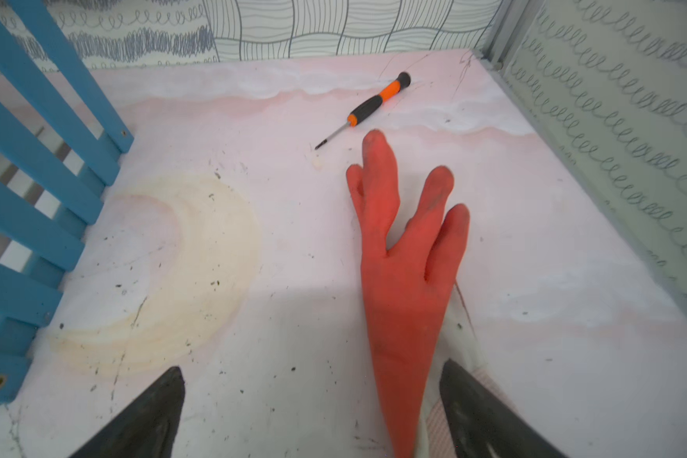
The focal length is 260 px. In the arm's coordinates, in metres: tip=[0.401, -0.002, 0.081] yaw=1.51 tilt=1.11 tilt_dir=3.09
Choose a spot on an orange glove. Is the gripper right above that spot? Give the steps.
Orange glove: pixel (407, 274)
Going straight down, the gripper lands at: (310, 401)
Gap right in the picture ≈ 0.055 m
Gap up in the picture ≈ 0.056 m
Picture right, in the arm's axes = (cos(yaw), sin(yaw)) = (cos(1.51), sin(1.51)) = (0.061, 0.998)
Picture up, in the arm's axes = (-sin(yaw), cos(yaw)) = (-0.998, 0.061)
Move = gap right × picture right + gap up × picture up = 0.055 × (0.061, 0.998) + 0.056 × (-0.998, 0.061) = (-0.053, 0.058) m
Target = tip + move = (0.401, -0.002) + (-0.053, 0.058) = (0.348, 0.056) m
Length of the move = √((-0.053)² + 0.058²) = 0.079 m
Lined up (within 0.02 m)? 0.079 ≥ 0.02, so no
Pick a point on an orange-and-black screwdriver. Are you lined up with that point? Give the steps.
Orange-and-black screwdriver: pixel (373, 103)
Going straight down, the gripper lands at: (310, 401)
Gap right in the picture ≈ 0.061 m
Gap up in the picture ≈ 0.240 m
Picture right, in the arm's axes = (cos(yaw), sin(yaw)) = (cos(1.51), sin(1.51)) = (0.061, 0.998)
Picture up, in the arm's axes = (-sin(yaw), cos(yaw)) = (-0.998, 0.061)
Move = gap right × picture right + gap up × picture up = 0.061 × (0.061, 0.998) + 0.240 × (-0.998, 0.061) = (-0.236, 0.076) m
Target = tip + move = (0.401, -0.002) + (-0.236, 0.076) = (0.165, 0.074) m
Length of the move = √((-0.236)² + 0.076²) = 0.248 m
Lined up (within 0.02 m)? 0.248 ≥ 0.02, so no
